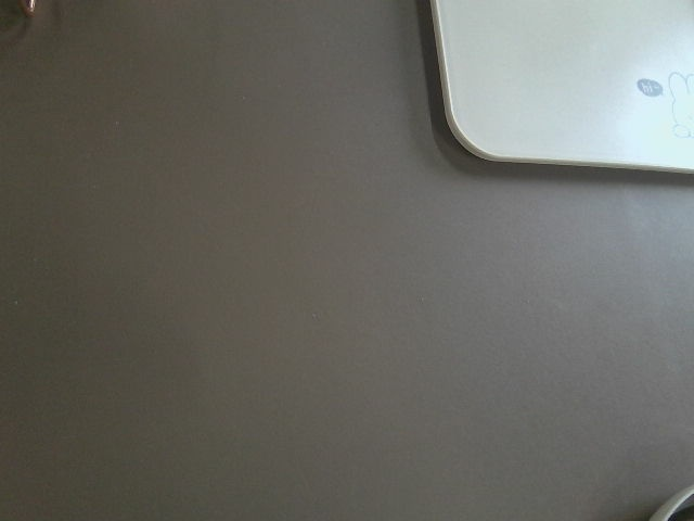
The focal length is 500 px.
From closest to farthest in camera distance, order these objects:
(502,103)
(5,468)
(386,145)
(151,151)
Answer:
(5,468) → (151,151) → (386,145) → (502,103)

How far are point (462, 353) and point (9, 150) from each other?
278 mm

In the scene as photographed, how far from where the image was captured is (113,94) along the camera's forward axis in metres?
0.28

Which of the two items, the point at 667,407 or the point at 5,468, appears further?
the point at 667,407

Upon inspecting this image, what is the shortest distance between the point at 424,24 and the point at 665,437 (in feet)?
1.10

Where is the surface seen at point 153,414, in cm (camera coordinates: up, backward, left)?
(-7.6, -25.4, 9.8)

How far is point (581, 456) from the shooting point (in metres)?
0.32

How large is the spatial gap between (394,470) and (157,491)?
0.410 ft

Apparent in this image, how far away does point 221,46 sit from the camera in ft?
1.02

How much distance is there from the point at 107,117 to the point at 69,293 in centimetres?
10.0

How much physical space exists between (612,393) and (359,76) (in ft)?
0.89

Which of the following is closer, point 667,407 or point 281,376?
point 281,376

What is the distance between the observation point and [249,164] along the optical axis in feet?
0.98

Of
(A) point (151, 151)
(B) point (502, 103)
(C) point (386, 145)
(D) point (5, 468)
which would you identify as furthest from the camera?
(B) point (502, 103)

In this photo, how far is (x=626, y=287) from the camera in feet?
1.19

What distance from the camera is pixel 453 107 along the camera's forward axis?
34.4 centimetres

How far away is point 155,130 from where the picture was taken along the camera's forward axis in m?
0.29

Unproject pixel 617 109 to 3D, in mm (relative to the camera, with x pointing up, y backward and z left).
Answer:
(120, -392, -211)

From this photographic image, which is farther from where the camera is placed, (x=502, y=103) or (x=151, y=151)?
(x=502, y=103)

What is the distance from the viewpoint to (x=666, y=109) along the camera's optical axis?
409mm

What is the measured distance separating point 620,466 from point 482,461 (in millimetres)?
103

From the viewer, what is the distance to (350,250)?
30.6 centimetres

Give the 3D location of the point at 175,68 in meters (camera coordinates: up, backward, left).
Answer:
(0.116, -0.300, 0.102)
